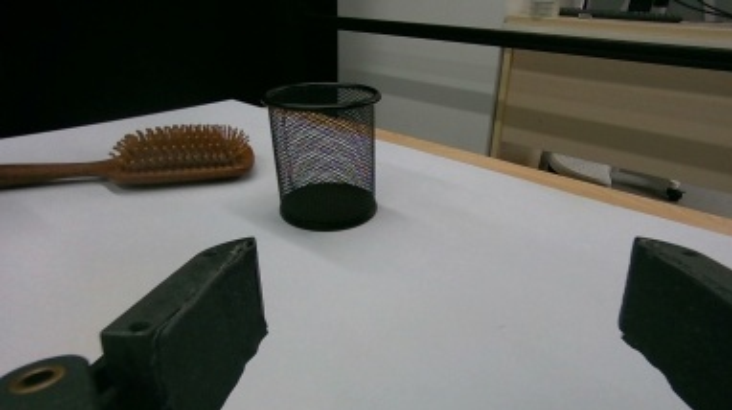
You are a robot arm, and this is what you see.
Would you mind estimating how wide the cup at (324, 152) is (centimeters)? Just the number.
7.5
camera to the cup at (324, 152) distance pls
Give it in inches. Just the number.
11.8
